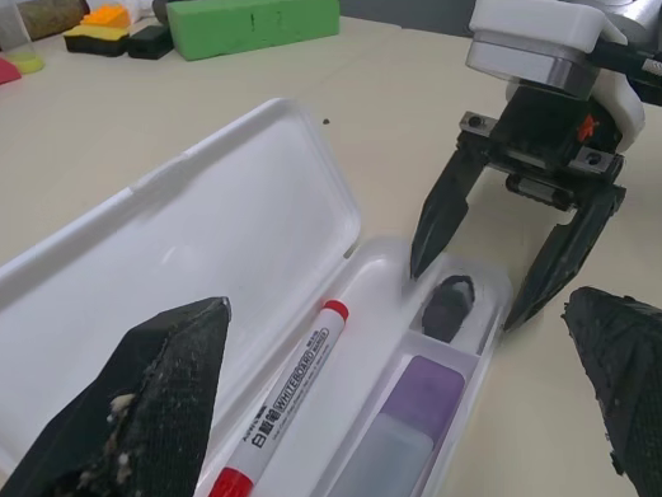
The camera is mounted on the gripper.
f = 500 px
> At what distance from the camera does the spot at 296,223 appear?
25.8 centimeters
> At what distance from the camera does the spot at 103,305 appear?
18.2 centimeters
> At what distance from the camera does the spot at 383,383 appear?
22.5 centimeters
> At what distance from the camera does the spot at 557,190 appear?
23.1 centimeters
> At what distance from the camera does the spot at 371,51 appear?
59.2 centimeters
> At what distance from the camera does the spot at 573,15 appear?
15.4 centimeters
